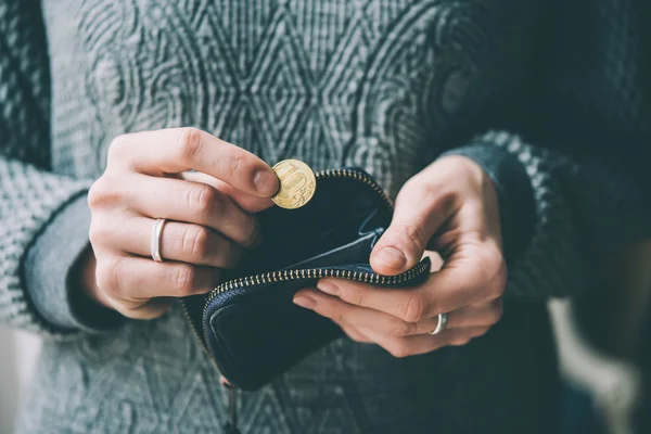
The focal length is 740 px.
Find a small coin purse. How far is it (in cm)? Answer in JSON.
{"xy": [288, 268], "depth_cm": 32.9}
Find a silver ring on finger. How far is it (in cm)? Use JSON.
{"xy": [157, 240], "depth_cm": 31.8}
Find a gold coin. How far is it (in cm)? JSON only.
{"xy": [294, 183], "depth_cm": 32.2}
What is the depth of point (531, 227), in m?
0.423
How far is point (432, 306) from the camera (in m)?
0.344
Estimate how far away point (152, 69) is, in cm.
39.8
